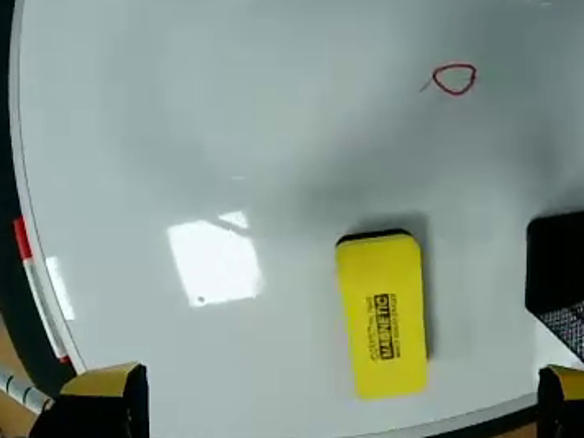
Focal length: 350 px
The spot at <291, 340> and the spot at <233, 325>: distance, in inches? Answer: Around 1.7 in.
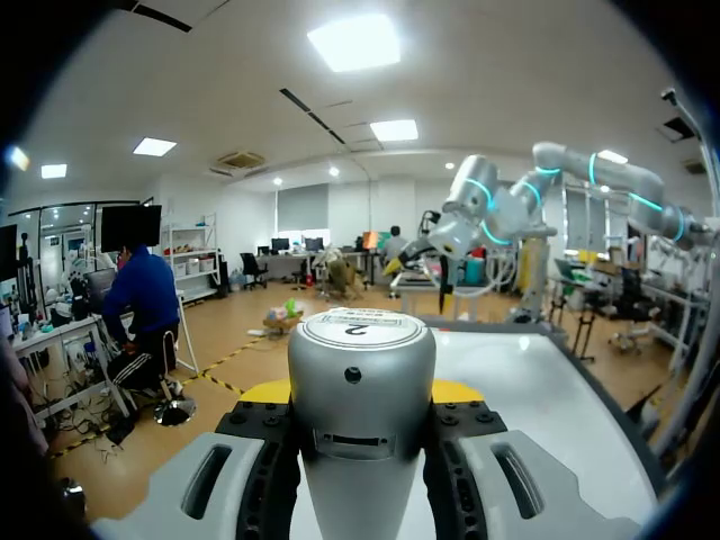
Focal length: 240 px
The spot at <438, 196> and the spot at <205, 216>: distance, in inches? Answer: Around 194.4 in.
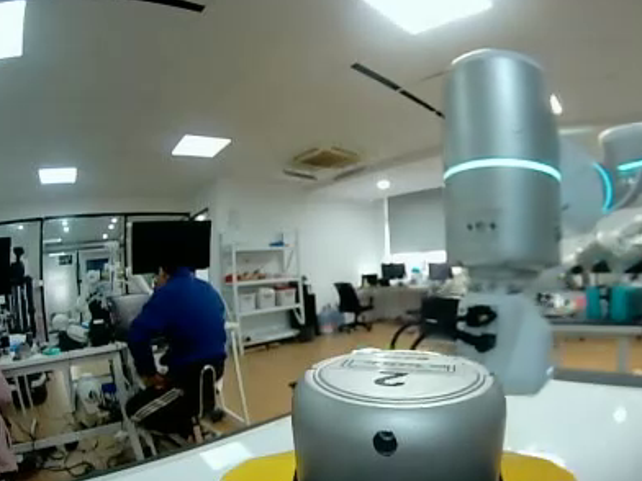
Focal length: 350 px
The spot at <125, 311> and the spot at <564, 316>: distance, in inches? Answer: Around 97.8 in.
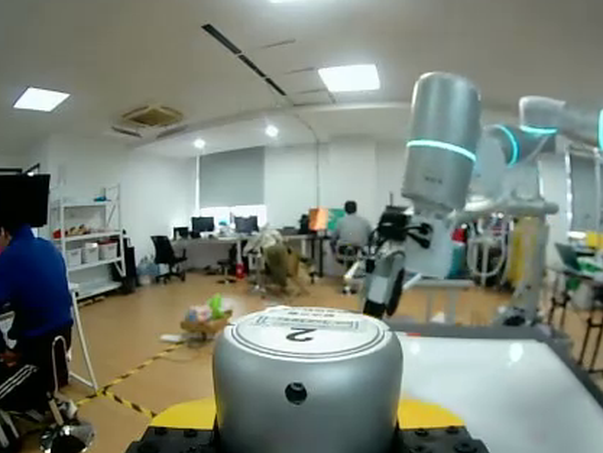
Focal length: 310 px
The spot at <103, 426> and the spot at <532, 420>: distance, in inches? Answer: Around 74.5 in.
